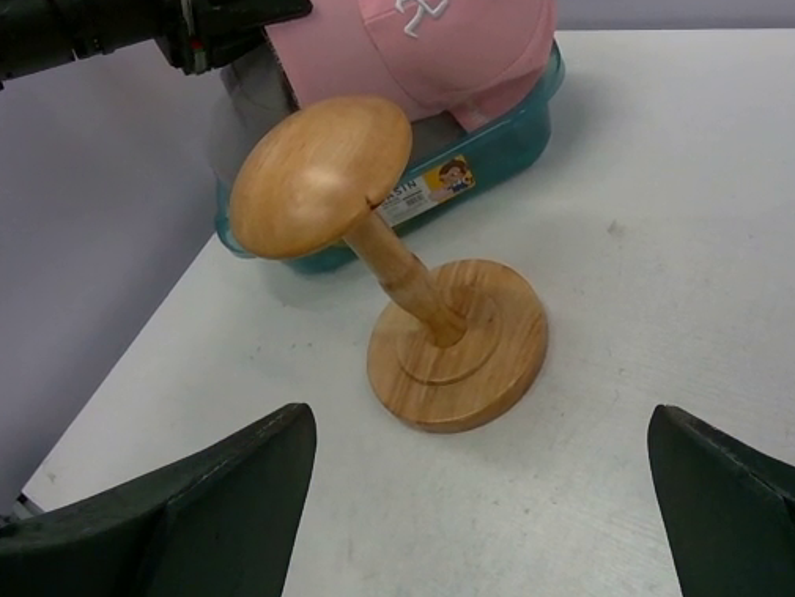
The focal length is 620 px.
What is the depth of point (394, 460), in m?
0.489
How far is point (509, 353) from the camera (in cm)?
47.6
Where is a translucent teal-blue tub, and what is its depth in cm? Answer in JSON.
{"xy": [501, 150], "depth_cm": 55.1}
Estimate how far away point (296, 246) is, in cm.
33.0
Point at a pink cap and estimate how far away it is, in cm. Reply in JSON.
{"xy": [438, 33], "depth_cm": 47.2}
